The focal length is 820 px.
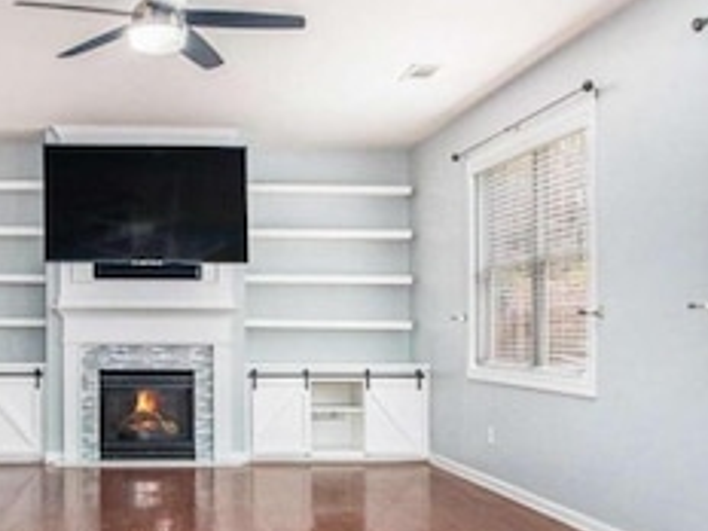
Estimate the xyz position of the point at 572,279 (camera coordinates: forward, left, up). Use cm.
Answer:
(519, -119, -12)

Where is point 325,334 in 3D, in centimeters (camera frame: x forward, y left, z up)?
(740, 31, -63)

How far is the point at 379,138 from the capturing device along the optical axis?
7.26 metres

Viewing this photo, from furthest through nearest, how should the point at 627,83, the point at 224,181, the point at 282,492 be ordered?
1. the point at 224,181
2. the point at 282,492
3. the point at 627,83

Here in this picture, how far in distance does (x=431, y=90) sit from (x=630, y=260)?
2031 mm

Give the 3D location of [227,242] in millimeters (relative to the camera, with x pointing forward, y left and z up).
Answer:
(6486, 1040, 167)

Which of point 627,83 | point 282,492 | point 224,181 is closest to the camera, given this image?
point 627,83

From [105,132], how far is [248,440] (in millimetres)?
2798

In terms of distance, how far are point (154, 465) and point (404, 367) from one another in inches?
89.4

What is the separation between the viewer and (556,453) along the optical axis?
5067 mm

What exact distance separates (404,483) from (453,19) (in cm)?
310

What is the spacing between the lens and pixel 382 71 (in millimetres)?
5489

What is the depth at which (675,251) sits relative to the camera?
4.19 m

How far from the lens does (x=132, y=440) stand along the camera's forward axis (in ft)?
21.0

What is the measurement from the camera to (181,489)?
542cm

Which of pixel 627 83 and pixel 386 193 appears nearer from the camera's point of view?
pixel 627 83

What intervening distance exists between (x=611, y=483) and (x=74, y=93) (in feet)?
13.4

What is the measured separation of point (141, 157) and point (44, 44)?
6.04 feet

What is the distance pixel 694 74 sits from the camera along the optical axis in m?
4.14

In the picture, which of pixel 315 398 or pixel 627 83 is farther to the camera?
pixel 315 398

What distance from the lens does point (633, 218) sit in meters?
4.51

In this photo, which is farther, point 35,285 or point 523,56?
point 35,285

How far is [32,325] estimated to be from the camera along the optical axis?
21.2 ft
